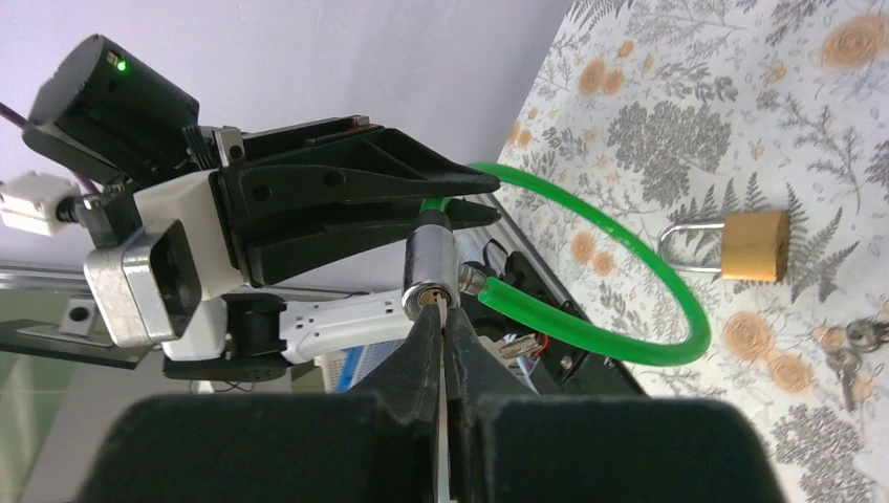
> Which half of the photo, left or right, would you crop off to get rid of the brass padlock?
right
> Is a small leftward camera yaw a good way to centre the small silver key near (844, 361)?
no
